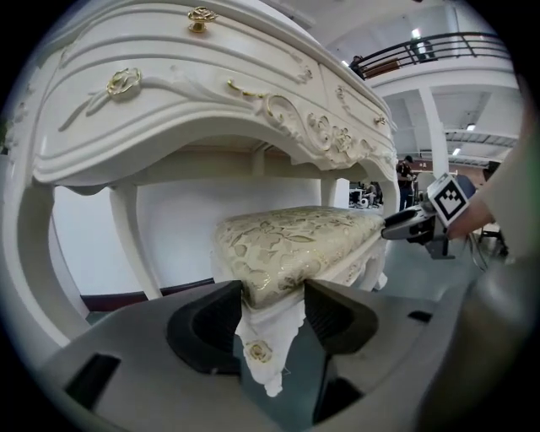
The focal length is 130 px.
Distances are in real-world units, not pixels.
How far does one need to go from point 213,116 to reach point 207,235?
1.607ft

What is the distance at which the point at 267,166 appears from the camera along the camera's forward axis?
0.455 metres

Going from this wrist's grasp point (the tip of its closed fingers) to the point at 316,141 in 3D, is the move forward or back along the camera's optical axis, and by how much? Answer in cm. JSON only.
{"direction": "forward", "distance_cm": 3.2}

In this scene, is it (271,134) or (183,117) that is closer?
(183,117)

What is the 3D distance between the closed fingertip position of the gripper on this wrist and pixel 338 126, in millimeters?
220

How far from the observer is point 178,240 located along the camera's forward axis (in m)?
0.433

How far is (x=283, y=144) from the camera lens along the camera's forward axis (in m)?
0.141

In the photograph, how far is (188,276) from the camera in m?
0.476

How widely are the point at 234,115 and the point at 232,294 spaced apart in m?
0.141

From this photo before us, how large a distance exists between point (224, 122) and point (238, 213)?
46.4 cm

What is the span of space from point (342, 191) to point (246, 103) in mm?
1019

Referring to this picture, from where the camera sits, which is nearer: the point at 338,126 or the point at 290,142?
the point at 290,142

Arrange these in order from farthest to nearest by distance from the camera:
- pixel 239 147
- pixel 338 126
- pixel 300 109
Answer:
pixel 239 147, pixel 338 126, pixel 300 109

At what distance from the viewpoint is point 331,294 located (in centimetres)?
6.3

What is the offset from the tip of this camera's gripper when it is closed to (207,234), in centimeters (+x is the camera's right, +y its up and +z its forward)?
(-26.9, -1.8, 38.1)

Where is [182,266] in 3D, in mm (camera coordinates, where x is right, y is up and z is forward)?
(-377, -211, 458)

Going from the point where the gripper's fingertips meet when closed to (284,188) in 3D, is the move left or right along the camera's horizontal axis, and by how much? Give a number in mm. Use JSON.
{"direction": "right", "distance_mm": 61}

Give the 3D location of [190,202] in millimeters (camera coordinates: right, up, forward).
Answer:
(-304, 56, 429)

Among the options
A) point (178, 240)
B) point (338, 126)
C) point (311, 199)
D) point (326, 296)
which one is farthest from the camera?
point (311, 199)

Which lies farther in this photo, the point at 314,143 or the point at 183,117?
the point at 314,143

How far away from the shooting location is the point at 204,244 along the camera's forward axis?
49.1 cm

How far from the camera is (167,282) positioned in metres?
0.431

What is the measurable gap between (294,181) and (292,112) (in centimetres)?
54.0

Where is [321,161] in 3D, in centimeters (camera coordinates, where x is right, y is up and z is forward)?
(7.1, 7.9, 16.5)

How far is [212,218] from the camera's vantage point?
486mm

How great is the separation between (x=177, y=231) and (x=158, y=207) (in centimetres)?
11.8

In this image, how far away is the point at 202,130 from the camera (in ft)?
0.295
